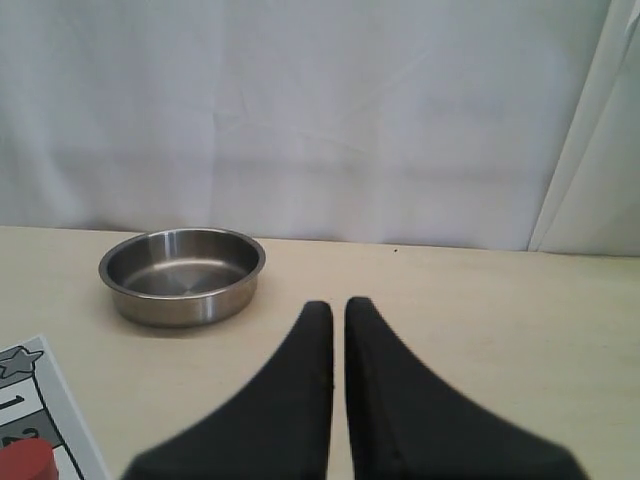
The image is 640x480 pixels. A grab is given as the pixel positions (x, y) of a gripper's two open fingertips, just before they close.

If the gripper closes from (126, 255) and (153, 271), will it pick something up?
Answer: Yes

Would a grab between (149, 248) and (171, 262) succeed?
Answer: Yes

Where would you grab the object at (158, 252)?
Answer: [[85, 279], [147, 279]]

